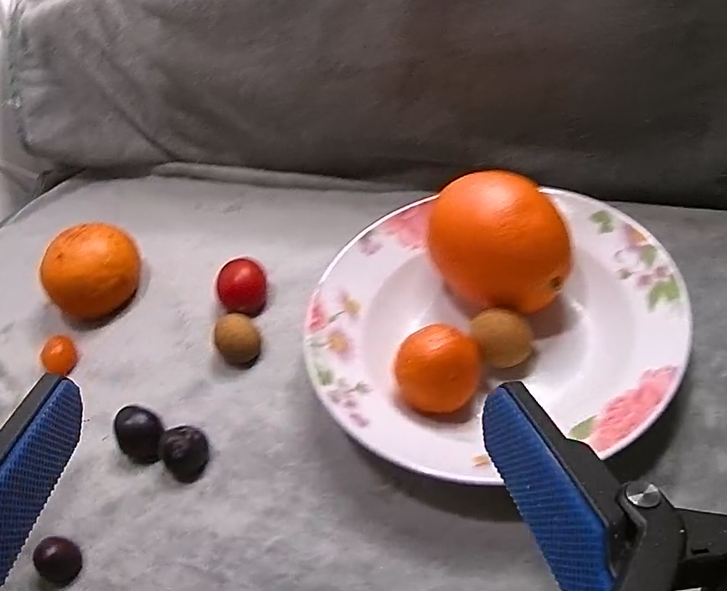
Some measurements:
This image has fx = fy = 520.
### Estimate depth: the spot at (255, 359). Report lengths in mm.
271

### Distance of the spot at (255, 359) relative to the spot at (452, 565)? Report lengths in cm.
15.1

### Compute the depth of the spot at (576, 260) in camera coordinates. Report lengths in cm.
25.9

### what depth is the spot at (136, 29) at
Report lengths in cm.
34.3

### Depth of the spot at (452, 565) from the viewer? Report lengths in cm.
17.4

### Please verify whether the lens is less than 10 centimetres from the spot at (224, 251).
No.

